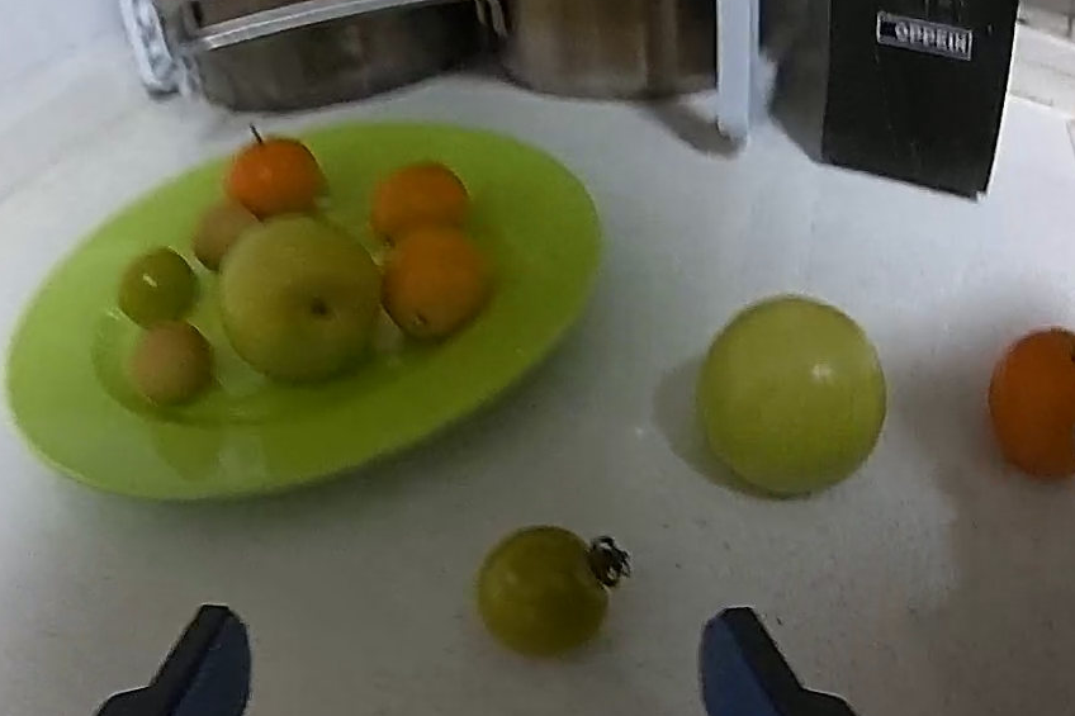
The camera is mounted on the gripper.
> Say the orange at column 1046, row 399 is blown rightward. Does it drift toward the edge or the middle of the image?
the edge
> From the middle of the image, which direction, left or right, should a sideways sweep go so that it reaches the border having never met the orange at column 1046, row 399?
left
